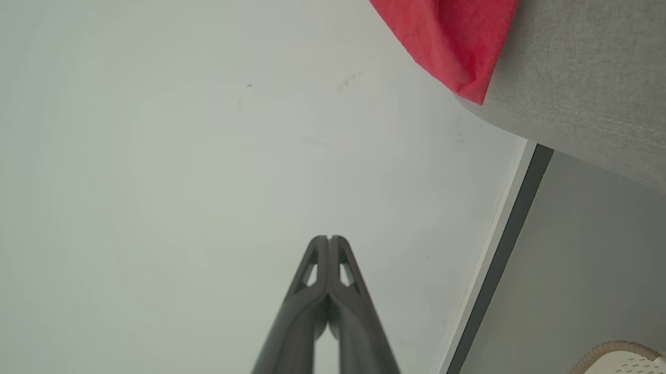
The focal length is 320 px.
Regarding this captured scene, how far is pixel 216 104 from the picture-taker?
21.99 inches

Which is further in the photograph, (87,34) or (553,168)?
(553,168)

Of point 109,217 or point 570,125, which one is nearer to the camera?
point 570,125

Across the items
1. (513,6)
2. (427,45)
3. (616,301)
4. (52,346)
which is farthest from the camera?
(52,346)

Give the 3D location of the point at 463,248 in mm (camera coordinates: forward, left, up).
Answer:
(687, -294, -137)

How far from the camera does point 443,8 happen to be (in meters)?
0.234

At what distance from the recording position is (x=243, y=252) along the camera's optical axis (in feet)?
2.173

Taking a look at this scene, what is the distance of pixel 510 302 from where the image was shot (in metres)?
0.689

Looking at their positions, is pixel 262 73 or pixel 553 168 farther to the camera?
pixel 553 168

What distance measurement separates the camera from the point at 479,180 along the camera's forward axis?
634 millimetres

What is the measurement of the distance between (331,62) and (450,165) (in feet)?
0.970

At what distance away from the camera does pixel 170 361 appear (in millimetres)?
762

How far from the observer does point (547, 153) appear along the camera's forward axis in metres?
0.611

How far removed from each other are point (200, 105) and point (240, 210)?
20.6 cm

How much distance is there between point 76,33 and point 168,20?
14.9 centimetres

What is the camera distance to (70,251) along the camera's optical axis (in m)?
0.631

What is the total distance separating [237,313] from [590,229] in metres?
0.747

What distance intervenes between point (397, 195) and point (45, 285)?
0.807m

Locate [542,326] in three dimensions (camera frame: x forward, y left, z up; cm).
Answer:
(58.9, -42.6, -28.2)

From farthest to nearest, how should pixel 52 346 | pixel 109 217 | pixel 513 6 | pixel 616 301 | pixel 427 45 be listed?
1. pixel 52 346
2. pixel 109 217
3. pixel 616 301
4. pixel 427 45
5. pixel 513 6

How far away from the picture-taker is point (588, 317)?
0.494 metres

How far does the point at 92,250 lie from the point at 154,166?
0.250 meters

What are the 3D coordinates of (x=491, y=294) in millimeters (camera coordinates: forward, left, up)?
(730, -390, -263)
